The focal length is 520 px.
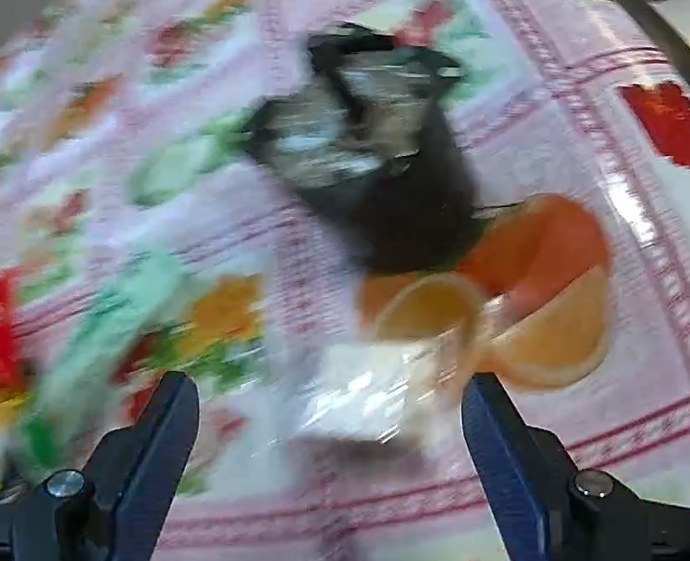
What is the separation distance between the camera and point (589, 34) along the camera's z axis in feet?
0.55

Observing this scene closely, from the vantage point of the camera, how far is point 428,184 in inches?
5.17

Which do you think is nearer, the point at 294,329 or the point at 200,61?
the point at 294,329

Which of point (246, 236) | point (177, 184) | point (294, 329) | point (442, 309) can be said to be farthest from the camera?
point (177, 184)

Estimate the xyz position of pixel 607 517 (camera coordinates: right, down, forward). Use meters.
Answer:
(0.041, 0.038, 0.068)

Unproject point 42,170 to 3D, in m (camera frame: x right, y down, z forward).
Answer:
(-0.223, -0.078, 0.330)

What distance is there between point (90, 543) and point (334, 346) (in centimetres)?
11.5

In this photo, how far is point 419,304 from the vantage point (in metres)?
0.17

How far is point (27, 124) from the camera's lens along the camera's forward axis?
1.261ft

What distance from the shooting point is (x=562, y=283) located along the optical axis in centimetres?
14.9

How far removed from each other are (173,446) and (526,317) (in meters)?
0.11

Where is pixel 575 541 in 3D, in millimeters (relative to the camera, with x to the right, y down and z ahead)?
(36, 41, 69)

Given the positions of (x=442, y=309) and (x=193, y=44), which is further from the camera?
(x=193, y=44)

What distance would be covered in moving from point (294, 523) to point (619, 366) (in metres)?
0.11

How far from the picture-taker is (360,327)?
6.92 inches

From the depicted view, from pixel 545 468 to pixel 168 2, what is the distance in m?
0.42

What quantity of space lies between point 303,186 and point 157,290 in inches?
4.27

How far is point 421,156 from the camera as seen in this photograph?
0.413ft

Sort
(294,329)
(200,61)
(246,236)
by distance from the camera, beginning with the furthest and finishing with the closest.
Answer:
(200,61) > (246,236) > (294,329)

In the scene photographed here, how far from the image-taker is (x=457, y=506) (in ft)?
0.45

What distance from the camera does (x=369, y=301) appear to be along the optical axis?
17.8 cm

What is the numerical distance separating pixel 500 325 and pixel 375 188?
6.1 cm

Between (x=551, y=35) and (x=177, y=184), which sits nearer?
(x=551, y=35)
